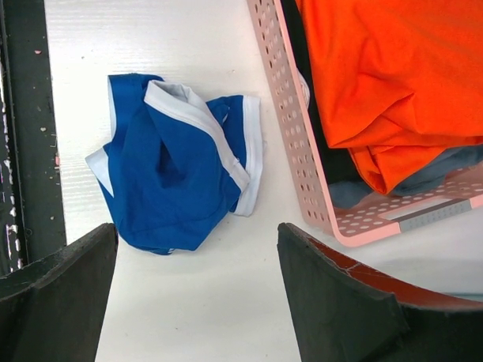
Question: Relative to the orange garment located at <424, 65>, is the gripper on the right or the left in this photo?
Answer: left

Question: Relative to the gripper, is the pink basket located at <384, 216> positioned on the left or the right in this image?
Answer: right

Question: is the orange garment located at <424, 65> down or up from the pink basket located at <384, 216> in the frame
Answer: up

